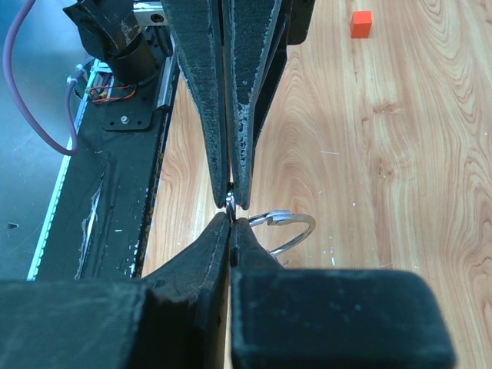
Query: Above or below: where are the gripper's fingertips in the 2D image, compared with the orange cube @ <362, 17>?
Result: below
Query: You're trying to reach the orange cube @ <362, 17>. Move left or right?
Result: right
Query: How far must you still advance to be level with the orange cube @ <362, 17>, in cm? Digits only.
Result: 38.9
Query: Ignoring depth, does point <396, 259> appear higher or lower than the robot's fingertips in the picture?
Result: lower
